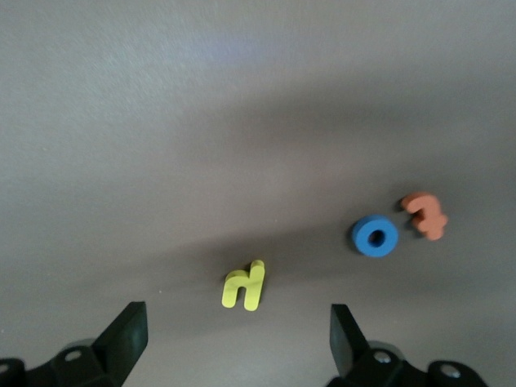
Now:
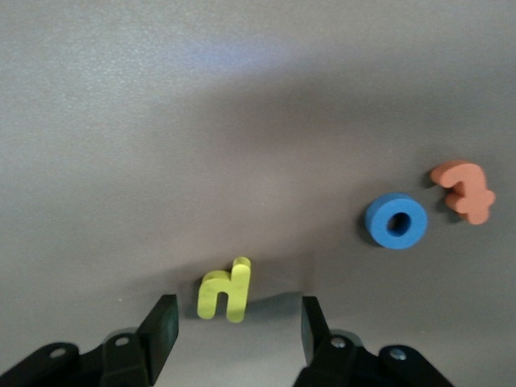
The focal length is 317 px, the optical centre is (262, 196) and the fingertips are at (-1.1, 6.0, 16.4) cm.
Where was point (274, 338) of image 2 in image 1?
[281, 322]
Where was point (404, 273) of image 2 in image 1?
[380, 275]
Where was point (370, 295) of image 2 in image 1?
[355, 291]
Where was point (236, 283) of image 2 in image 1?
[253, 280]
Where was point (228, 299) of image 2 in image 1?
[246, 292]
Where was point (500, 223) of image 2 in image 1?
[450, 239]
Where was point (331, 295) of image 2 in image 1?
[327, 291]
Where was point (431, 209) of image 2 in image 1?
[401, 228]
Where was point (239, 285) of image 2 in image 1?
[255, 281]
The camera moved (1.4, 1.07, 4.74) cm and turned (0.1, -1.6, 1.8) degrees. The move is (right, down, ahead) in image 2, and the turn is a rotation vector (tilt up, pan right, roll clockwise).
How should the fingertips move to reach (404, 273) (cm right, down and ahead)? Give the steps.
Match in image 1: (380, 275)
Lens distortion: small
With the camera's turn undone = (380, 275) rotated by (-0.1, 1.6, -1.8) degrees = (393, 273)
Parallax in x = 393 − 404 = -11 px
Pixels from centre = 393 − 262 = 131 px
Depth = (focal length × move right − pixels from centre × move ahead) / parallax = (317 × 1.4 − 131 × 4.74) / (-11) = (443.8 − 620.94) / (-11) = -177.14 / (-11) = 16.1 cm
Right of the camera = (x − centre x) × depth / focal length = (404 − 262) × 16.1 / 317 = 7.2 cm
Down from the camera = (y − centre y) × depth / focal length = (273 − 196) × 16.1 / 317 = 3.9 cm
Offset = (right, down, depth) − fingertips = (7.2, 3.9, 16.1) − (-1.1, 6.0, 16.4) = (8.3, -2.1, -0.3) cm
Between the fingers? no
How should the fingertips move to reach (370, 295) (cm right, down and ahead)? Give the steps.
Match in image 1: (355, 291)
Lens distortion: small
With the camera's turn undone = (355, 291) rotated by (-0.1, 1.6, -1.8) degrees = (368, 289)
Parallax in y = 289 − 295 = -6 px, too small to triangulate
Estimated depth ≈ 15.9 cm
Right of the camera = (x − centre x) × depth / focal length = (370 − 262) × 15.9 / 317 = 5.4 cm
Down from the camera = (y − centre y) × depth / focal length = (295 − 196) × 15.9 / 317 = 5.0 cm
Offset = (right, down, depth) − fingertips = (5.4, 5.0, 15.9) − (-1.1, 6.0, 16.4) = (6.5, -1.0, -0.5) cm
Between the fingers? no
